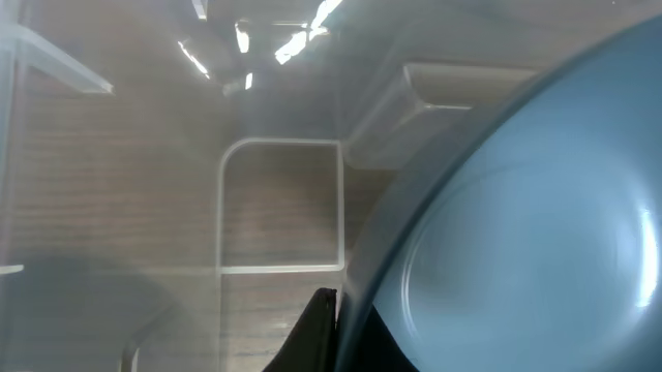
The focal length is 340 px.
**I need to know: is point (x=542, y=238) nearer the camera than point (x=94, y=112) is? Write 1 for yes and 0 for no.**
1

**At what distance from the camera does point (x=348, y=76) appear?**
21.0 centimeters

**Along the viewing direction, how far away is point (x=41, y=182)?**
17.9 centimeters

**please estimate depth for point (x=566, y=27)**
24.1 centimeters

